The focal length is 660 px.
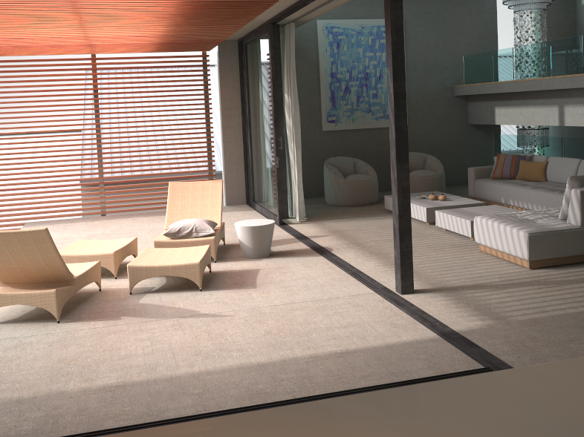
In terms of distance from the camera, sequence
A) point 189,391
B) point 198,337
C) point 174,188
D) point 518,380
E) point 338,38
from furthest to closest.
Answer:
point 338,38 → point 174,188 → point 198,337 → point 189,391 → point 518,380

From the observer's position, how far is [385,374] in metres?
4.27

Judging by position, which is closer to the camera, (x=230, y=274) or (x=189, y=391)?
(x=189, y=391)

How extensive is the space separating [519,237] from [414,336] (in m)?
2.18

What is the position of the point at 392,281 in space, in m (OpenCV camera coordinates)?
(0.95, 0.59, 6.30)

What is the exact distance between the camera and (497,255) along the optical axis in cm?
699

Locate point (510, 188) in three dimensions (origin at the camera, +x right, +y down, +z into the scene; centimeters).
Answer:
(318, -45, 961)

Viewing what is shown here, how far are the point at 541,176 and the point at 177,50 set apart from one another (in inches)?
245

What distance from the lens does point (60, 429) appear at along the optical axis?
12.3 ft

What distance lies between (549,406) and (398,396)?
14.7 inches

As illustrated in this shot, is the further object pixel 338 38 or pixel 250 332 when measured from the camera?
pixel 338 38

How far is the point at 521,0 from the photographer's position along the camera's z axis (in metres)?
12.2

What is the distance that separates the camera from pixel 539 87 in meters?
10.1

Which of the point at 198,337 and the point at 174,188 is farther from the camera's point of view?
the point at 174,188

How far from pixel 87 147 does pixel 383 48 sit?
729 centimetres

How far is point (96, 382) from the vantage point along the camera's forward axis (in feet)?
14.3

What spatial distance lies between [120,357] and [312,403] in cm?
328

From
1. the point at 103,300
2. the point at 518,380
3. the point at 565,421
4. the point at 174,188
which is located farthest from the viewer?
the point at 174,188

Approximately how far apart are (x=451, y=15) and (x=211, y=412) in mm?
10580

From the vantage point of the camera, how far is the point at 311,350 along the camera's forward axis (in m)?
4.72

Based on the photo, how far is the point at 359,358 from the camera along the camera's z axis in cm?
454

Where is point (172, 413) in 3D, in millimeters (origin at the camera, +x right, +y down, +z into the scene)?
(-680, 1098, 3872)

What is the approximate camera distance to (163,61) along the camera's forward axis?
1125cm
